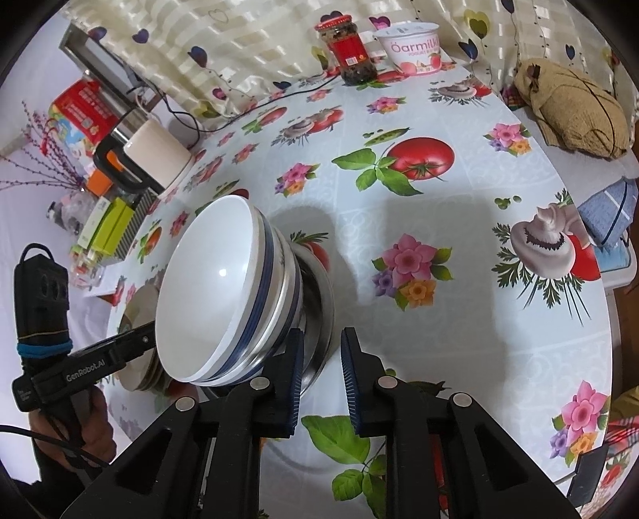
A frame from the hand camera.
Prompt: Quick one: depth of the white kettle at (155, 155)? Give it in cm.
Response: 42.9

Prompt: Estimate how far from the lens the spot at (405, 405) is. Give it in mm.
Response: 63

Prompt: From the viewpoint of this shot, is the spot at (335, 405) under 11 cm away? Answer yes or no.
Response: No

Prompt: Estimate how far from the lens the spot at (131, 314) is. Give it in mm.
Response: 287

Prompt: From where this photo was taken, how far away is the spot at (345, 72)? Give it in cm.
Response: 32.0

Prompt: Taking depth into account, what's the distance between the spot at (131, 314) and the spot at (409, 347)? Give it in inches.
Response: 14.5

